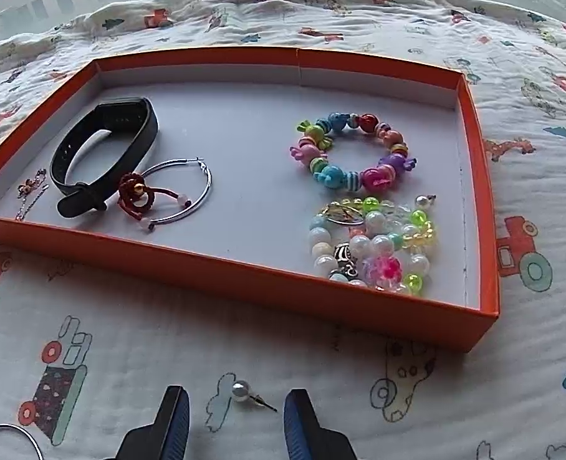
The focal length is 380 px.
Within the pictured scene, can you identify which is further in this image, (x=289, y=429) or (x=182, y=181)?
(x=182, y=181)

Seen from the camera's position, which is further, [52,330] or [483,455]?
[52,330]

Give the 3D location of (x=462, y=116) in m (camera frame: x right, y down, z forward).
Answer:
(0.115, -0.076, 0.220)

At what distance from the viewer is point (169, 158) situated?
224mm

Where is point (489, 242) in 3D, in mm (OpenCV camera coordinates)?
(81, 2, 135)

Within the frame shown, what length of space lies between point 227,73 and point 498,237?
22.3cm

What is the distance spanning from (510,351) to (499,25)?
44.2 centimetres

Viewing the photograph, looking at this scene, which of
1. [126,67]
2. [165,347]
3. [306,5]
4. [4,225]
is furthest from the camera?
[306,5]

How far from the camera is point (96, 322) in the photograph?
151 millimetres

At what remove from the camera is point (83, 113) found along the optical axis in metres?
0.284

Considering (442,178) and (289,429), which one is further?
(442,178)

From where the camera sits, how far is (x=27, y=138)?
24.1cm

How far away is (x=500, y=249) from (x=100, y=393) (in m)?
0.192

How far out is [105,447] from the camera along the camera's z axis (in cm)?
11.3

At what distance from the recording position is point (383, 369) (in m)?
0.131

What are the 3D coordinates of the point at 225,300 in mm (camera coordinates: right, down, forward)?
(-24, 29, 155)

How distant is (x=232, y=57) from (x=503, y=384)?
271 mm

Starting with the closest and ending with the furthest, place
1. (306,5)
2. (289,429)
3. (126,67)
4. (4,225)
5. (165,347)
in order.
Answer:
(289,429)
(165,347)
(4,225)
(126,67)
(306,5)

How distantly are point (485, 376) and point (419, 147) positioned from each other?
0.138m

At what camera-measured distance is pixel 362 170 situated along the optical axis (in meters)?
0.203

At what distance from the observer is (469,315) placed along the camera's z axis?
0.112 m

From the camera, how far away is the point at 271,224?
18.1cm

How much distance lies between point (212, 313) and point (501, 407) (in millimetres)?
122
